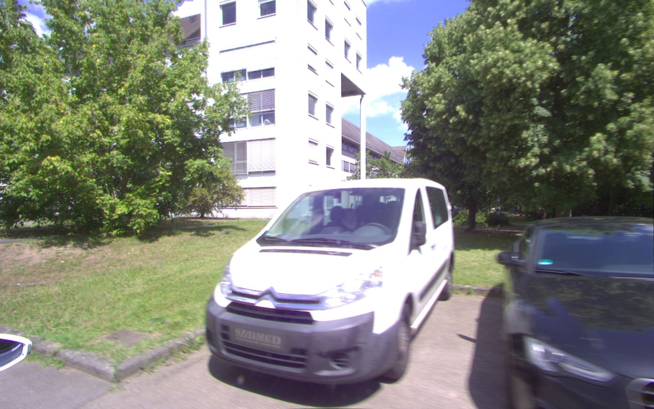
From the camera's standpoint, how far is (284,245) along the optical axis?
350cm

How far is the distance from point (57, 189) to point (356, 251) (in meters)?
9.17

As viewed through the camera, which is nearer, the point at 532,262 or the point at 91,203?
the point at 532,262

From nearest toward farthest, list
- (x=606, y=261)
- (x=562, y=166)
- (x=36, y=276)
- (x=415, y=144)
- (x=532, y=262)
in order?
(x=532, y=262)
(x=606, y=261)
(x=36, y=276)
(x=562, y=166)
(x=415, y=144)

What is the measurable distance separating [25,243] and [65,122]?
122 inches

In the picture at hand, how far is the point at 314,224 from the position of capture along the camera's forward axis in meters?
4.97

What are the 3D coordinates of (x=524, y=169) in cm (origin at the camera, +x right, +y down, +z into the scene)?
(617, -125, 1046)

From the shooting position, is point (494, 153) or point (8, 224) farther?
point (8, 224)

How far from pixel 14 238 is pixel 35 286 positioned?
12.7 ft

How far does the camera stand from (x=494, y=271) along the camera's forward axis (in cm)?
737

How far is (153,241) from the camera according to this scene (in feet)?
30.0

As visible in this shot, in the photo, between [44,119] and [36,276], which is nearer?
[36,276]

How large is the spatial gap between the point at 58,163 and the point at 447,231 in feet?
26.2

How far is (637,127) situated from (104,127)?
43.7 ft

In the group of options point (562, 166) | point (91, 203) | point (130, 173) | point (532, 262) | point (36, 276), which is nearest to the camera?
point (532, 262)

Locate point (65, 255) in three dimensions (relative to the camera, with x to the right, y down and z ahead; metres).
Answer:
(-5.88, 0.96, 7.52)

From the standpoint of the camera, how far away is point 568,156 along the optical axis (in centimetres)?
916

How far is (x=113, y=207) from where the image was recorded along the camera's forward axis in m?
9.53

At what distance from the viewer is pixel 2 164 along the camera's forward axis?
8067mm

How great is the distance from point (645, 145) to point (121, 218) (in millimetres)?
13488

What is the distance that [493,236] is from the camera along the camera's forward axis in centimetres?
1745

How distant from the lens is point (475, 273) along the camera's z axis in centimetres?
706

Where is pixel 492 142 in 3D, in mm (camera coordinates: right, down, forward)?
(5253, -2097, 10643)
